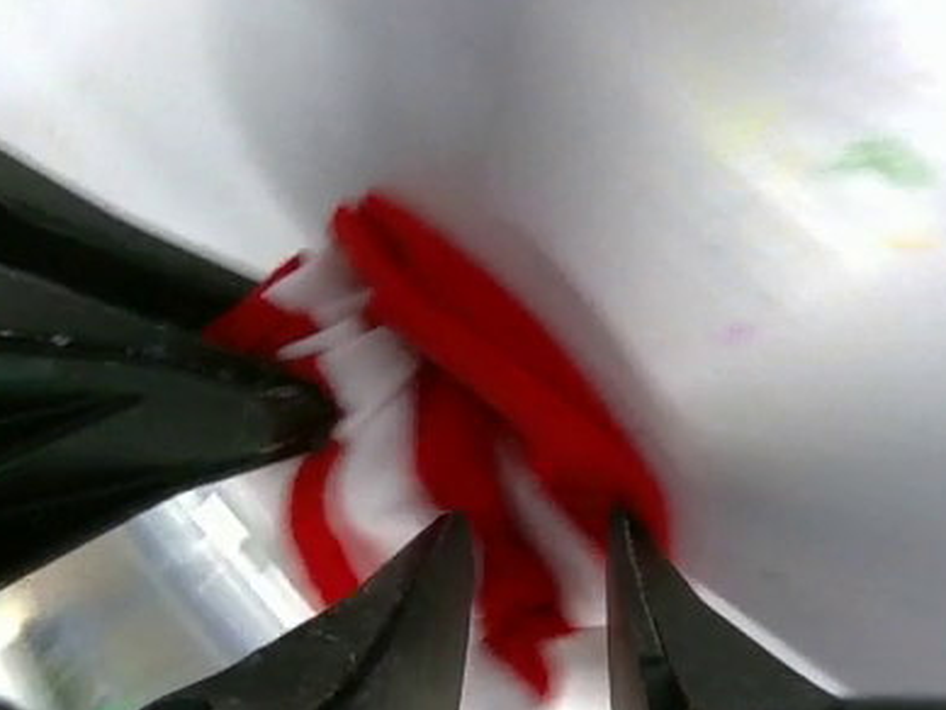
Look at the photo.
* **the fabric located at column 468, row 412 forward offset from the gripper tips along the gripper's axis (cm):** 1.6
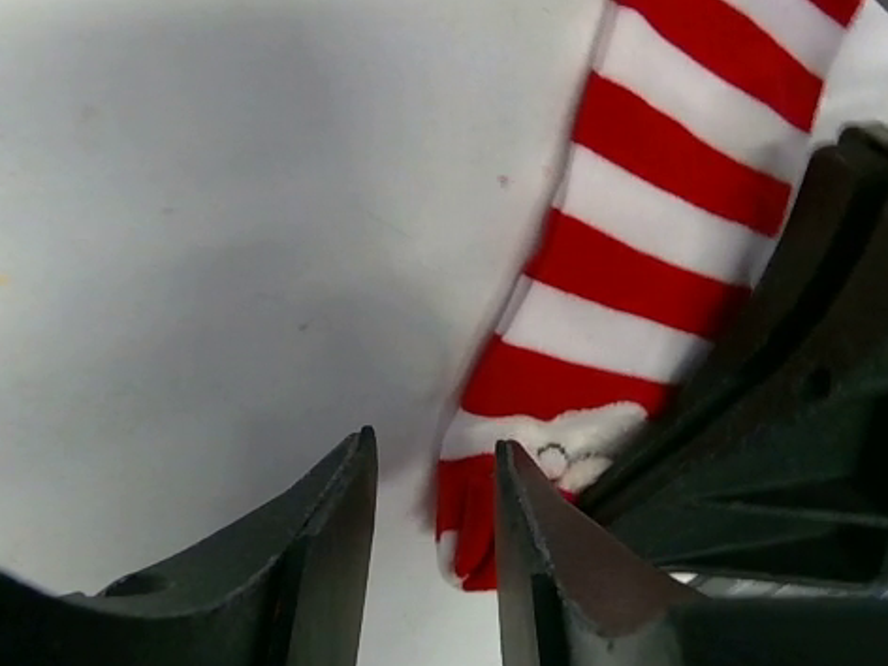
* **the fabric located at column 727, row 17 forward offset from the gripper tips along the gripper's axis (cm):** 10.4
